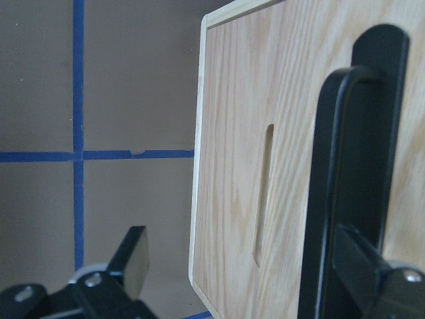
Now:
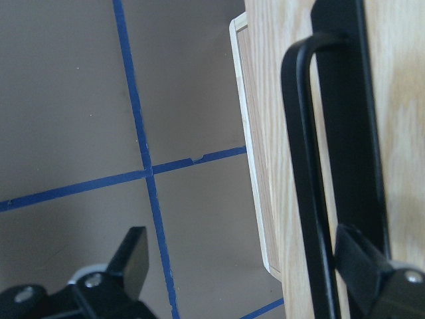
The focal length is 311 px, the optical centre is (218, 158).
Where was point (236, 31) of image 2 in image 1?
[207, 28]
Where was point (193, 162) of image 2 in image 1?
[132, 155]
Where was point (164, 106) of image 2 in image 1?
[111, 88]
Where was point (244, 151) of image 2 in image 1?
[190, 156]
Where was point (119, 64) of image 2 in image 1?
[67, 32]
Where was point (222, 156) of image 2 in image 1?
[165, 155]
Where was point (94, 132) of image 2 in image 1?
[22, 100]
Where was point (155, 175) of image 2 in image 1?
[84, 161]
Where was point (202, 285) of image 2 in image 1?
hidden
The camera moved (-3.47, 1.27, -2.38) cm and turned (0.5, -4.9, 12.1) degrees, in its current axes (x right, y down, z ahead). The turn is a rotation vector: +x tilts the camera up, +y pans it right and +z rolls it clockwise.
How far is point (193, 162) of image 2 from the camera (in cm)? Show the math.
In image 1: (132, 155)
Lens distortion: small
With the camera's turn undone = (132, 155) rotated by (-0.5, 4.9, -12.1) degrees = (161, 173)
Disparity in x = 161 - 193 = -32 px
Pixels from centre = 161 - 218 = -57 px
Depth = (focal length * move right - pixels from centre * move ahead) / disparity = (311 * (-3.47) - (-57) * (-2.38)) / (-32) = (-1079.17 - 135.66) / (-32) = -1214.83 / (-32) = 38.0 cm
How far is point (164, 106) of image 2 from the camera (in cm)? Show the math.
In image 1: (111, 88)
Lens distortion: small
With the camera's turn undone = (111, 88) rotated by (-0.5, 4.9, -12.1) degrees = (128, 113)
Disparity in x = 128 - 164 = -36 px
Pixels from centre = 128 - 218 = -90 px
Depth = (focal length * move right - pixels from centre * move ahead) / disparity = (311 * (-3.47) - (-90) * (-2.38)) / (-36) = (-1079.17 - 214.2) / (-36) = -1293.37 / (-36) = 35.9 cm
